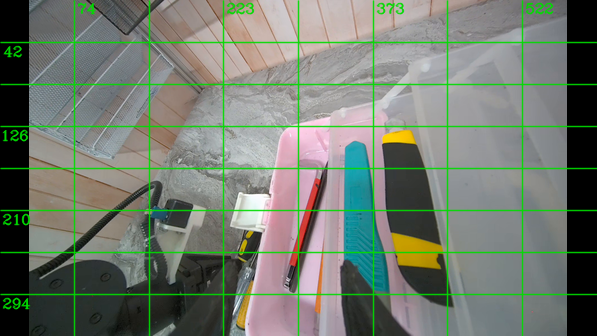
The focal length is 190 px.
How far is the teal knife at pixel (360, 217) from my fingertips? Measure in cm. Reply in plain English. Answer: Measured from the fingertips, the teal knife at pixel (360, 217) is 11.0 centimetres away.
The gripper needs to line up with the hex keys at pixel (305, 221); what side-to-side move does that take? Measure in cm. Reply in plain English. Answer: The horizontal offset in the image from the tool tip to the hex keys at pixel (305, 221) is 3.4 centimetres right.
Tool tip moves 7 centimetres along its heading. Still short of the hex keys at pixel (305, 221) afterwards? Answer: yes
